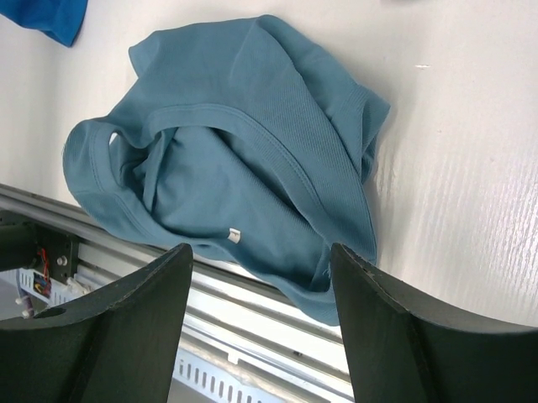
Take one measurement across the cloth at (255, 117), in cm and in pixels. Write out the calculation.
Physical size ≈ 21.7 cm
Edges: (198, 254), (293, 28)
Size in the image = √((293 - 198)² + (254 - 28)²) = 245 px
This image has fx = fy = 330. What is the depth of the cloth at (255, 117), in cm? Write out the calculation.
Depth = focal length × physical size / size in the image = 330 × 21.7 / 245 = 29.2 cm
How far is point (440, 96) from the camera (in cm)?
22.7
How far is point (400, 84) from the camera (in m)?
0.238
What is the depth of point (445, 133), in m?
0.227
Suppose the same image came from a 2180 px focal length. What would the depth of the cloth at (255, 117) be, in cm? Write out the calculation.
Depth = focal length × physical size / size in the image = 2180 × 21.7 / 245 = 193.1 cm
